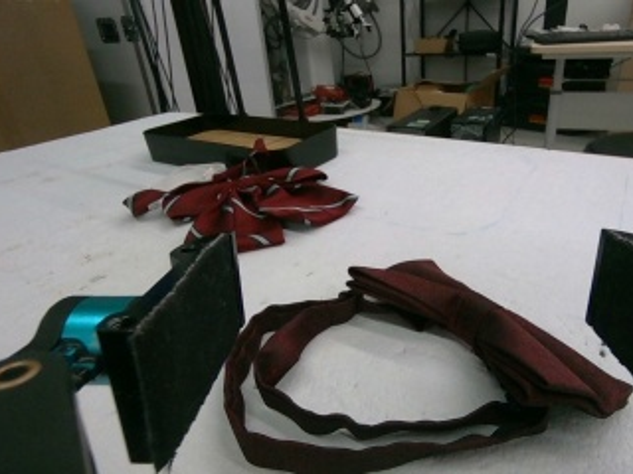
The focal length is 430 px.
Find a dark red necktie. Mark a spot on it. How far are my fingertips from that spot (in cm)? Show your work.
Where the fingertips would meet: at (403, 261), depth ≈ 11.2 cm
Dark red necktie: at (548, 378), depth ≈ 13.2 cm
Forward = object depth - fingertip depth = 13.2 - 11.2 = 2.0 cm
Right of the fingertips ≈ 4.6 cm
Down from the fingertips ≈ 3.7 cm
Distance = √(forward² + right² + down²) = √(2.0² + 4.6² + 3.7²) = 6.2 cm
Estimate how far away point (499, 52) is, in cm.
276.5
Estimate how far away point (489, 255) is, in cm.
24.9
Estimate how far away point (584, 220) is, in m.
0.281
